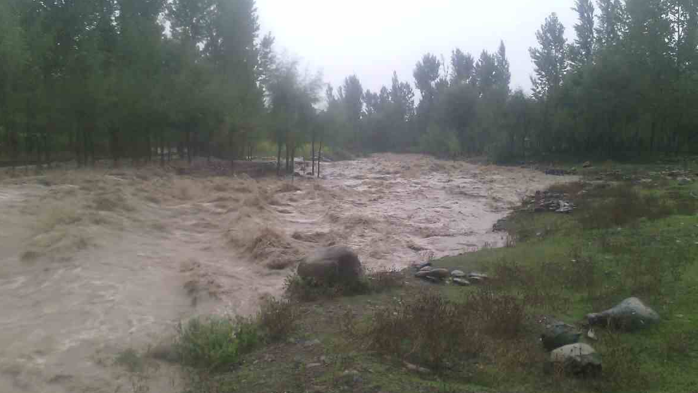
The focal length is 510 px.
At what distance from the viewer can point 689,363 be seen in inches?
218

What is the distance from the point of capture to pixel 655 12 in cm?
4231

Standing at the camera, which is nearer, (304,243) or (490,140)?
(304,243)

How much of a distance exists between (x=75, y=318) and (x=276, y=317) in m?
3.93

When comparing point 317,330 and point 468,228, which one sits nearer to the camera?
point 317,330

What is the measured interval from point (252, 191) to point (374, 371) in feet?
77.6

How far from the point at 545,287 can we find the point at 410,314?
3.03 metres

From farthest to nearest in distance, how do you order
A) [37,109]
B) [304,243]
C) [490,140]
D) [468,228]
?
[490,140] > [37,109] > [468,228] > [304,243]

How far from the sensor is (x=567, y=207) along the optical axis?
1905cm

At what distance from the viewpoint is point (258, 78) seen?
46779 mm

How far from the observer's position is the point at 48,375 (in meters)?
7.10

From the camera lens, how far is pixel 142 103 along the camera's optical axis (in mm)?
32894

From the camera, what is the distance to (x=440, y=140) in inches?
3038

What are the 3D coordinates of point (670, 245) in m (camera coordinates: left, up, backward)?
(-6.89, -1.04, -10.70)

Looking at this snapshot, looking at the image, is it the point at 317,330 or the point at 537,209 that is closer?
the point at 317,330

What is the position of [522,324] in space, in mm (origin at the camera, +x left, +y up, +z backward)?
(-2427, -1796, -7025)

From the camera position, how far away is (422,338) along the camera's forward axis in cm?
640

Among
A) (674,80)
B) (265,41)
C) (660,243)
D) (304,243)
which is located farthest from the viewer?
(265,41)

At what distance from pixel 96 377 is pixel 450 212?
59.4 feet

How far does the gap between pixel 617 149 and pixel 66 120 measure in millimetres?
44286

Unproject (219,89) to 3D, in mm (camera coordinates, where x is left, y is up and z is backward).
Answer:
(9358, 7717, -37165)

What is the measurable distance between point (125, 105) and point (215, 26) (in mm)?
15311

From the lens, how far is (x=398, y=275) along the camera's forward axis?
35.5 feet
